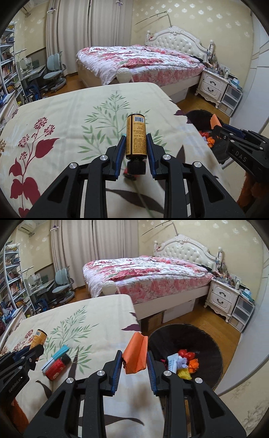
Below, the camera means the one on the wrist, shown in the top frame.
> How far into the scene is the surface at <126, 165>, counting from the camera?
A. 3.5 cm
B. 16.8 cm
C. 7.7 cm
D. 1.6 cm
B
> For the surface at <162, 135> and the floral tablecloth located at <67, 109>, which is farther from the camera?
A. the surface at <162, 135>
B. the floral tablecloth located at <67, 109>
B
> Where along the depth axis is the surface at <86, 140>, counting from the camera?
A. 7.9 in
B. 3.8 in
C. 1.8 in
A
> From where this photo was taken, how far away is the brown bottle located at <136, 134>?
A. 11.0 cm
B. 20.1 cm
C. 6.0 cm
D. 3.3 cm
A
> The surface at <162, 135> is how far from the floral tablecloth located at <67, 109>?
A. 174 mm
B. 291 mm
B
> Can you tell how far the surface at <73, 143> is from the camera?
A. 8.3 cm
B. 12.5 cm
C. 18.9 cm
C
